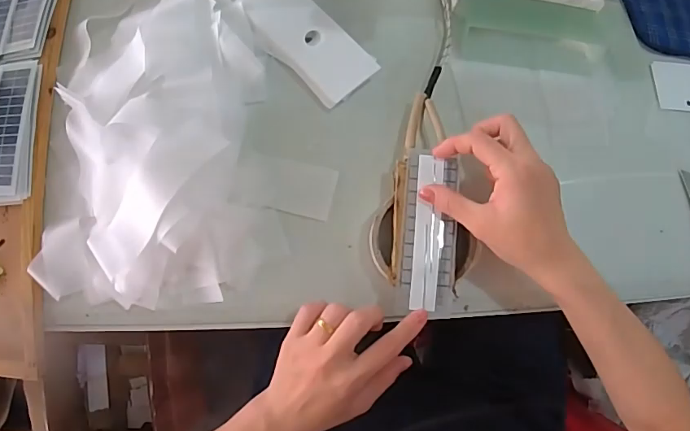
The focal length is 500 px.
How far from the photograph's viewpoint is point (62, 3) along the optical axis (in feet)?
1.524

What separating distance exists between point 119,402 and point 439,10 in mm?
1040

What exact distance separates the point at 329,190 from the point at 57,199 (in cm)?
27.8

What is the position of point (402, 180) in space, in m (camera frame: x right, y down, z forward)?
(0.047, -0.029, 0.411)

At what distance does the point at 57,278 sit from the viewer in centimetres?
41.1

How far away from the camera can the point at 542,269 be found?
0.358 metres

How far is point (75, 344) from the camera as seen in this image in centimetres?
97.3

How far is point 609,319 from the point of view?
35.0cm

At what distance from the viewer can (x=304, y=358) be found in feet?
1.232

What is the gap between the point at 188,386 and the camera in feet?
3.362

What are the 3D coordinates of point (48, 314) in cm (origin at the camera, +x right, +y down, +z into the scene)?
(-30.0, 9.4, 43.7)

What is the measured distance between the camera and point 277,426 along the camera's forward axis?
1.232 feet

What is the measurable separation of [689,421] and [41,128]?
26.46 inches

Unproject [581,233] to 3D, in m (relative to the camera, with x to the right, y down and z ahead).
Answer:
(0.226, 0.014, 0.444)

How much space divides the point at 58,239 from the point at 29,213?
0.050 metres

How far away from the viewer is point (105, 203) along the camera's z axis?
1.342ft
